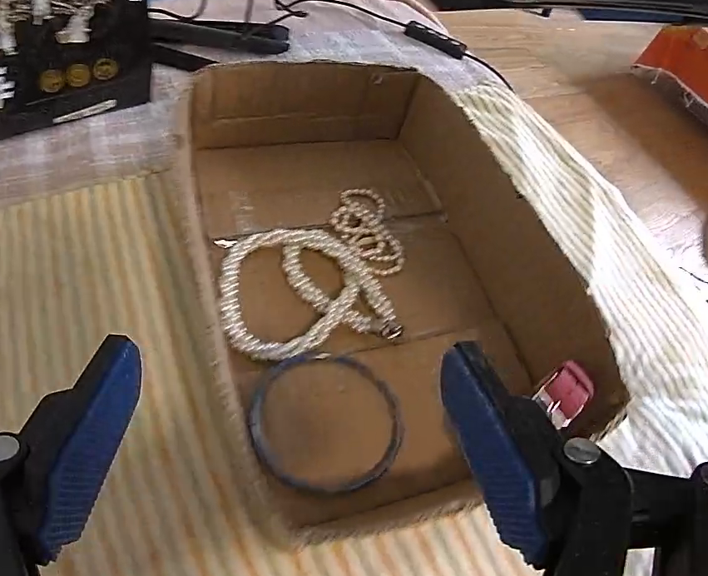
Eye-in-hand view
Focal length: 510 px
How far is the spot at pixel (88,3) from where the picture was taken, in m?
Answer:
0.260m, roughly.
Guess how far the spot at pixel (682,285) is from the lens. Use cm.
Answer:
Its depth is about 35.5cm.
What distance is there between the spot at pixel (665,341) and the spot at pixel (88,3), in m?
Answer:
About 0.456m, straight-line.
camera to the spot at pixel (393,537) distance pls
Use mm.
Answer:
Depth: 213mm.
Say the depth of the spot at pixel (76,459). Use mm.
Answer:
Around 80mm.
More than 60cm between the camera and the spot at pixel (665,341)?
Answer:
no
